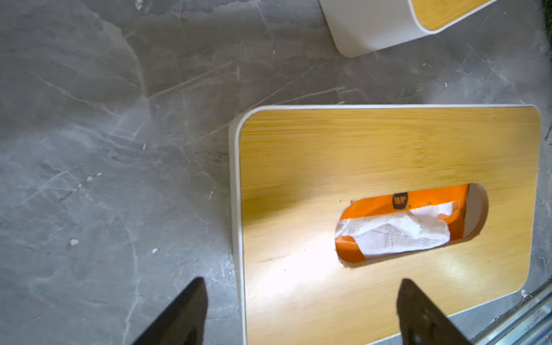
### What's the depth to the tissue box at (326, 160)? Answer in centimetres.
That's 13 centimetres.

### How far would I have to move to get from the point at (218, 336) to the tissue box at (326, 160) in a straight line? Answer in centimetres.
Approximately 19 centimetres.

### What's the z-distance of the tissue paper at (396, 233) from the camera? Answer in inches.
The camera is 6 inches from the tissue paper at (396, 233).

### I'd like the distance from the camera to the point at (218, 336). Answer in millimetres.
Approximately 238 millimetres.

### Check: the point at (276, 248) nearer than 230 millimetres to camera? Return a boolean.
True

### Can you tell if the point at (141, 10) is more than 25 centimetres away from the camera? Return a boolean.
False

